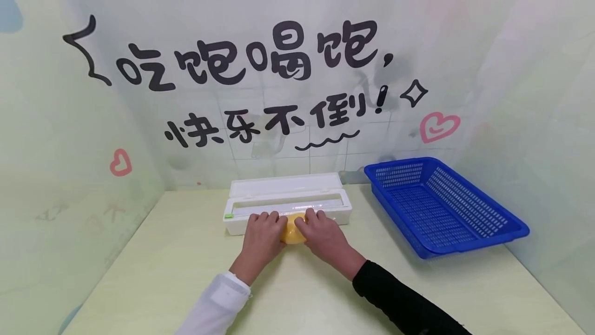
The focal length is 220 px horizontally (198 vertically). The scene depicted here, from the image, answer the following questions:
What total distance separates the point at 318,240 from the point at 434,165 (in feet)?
1.697

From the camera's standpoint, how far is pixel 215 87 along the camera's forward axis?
1.821 ft

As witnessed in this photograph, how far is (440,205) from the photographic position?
27.10 inches

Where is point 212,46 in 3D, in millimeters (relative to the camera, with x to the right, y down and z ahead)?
(-207, -290, 491)

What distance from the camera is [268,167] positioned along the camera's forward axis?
730mm

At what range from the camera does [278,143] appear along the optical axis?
0.674 m

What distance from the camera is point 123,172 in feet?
1.941

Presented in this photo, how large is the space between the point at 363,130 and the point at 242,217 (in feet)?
1.444

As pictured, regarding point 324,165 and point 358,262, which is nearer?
point 358,262

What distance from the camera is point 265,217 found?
498mm

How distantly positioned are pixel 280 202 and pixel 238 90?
1.144 ft

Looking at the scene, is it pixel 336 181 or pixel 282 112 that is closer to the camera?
pixel 282 112

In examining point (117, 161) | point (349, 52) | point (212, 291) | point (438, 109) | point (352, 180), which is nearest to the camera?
point (212, 291)

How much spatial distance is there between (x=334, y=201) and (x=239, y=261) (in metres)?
0.307

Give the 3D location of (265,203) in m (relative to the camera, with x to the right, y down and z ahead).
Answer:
(-0.115, 0.119, 0.631)

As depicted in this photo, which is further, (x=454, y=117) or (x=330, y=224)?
(x=454, y=117)

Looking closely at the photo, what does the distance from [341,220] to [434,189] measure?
0.349 metres

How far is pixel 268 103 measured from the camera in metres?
0.591

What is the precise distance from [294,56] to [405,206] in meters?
0.568

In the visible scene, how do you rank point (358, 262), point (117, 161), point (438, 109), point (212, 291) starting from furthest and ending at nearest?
point (438, 109)
point (117, 161)
point (358, 262)
point (212, 291)

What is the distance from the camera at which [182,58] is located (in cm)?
50.3

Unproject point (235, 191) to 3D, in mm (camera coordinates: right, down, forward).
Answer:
(-207, 84, 659)

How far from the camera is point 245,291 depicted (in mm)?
400
